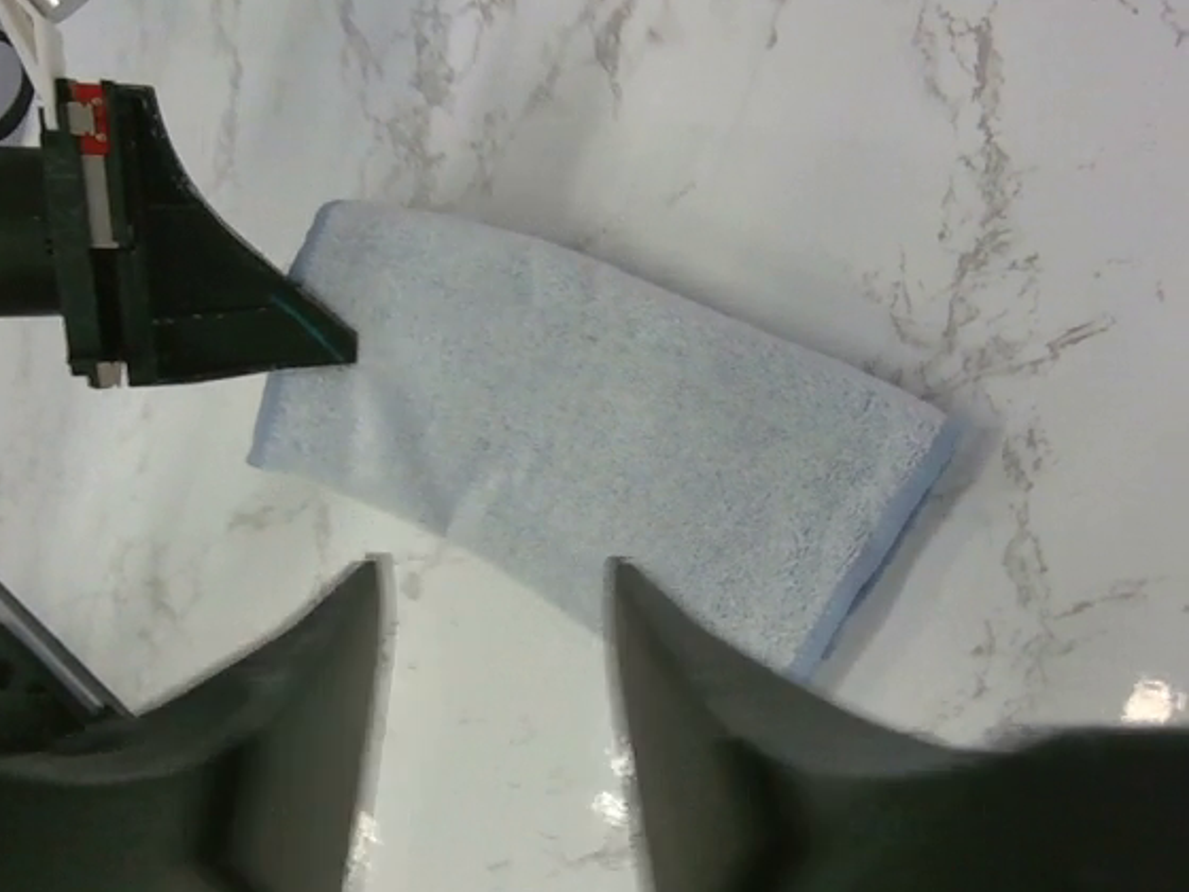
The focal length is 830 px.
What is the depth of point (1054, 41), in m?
0.264
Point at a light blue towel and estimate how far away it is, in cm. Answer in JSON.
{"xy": [544, 408], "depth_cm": 32.8}
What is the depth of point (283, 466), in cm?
35.0
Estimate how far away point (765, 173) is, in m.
0.315
